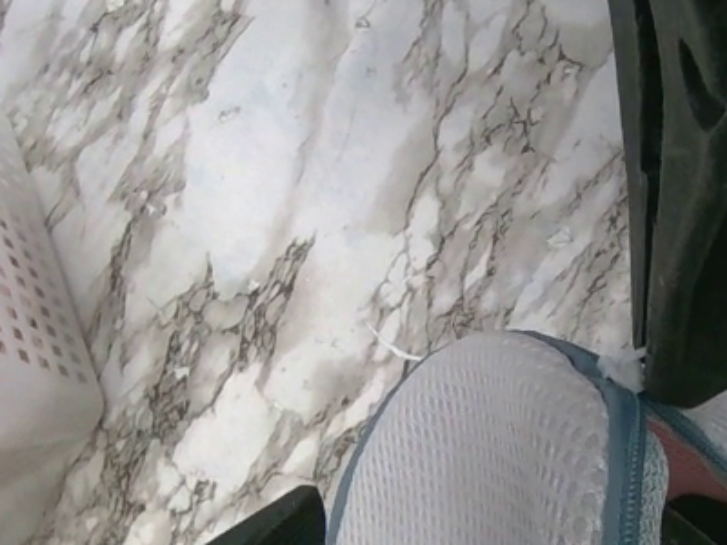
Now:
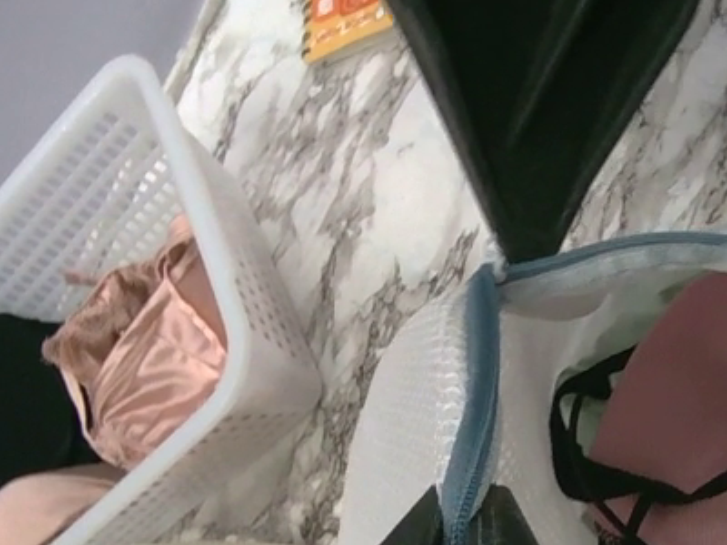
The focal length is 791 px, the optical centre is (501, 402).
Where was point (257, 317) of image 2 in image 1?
[10, 328]
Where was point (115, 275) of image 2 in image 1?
out of view
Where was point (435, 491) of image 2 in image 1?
moved
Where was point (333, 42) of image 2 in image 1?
out of view
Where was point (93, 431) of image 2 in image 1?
out of view
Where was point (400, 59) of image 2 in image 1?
out of view
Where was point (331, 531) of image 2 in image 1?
out of view
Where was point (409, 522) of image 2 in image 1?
on the gripper
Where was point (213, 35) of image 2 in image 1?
out of view
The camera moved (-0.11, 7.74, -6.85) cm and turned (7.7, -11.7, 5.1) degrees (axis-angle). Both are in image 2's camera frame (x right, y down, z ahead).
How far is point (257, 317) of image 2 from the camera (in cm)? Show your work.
Match in image 1: (10, 328)
Lens distortion: small
Corrected for the turn = (10, 328) rotated by (-7.7, 11.7, -5.1) degrees = (211, 470)
Parallax in y = 470 - 317 = 153 px
Pixels from centre = 470 - 402 = 68 px
Depth = (focal length × move down - pixels from centre × move ahead) / parallax = (791 × 7.74 - 68 × (-6.85)) / 153 = (6122.34 - (-465.8)) / 153 = 6588.14 / 153 = 43.1 cm
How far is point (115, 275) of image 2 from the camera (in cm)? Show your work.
Match in image 1: out of view, so can't triangulate
Estimated depth ≈ 49.8 cm
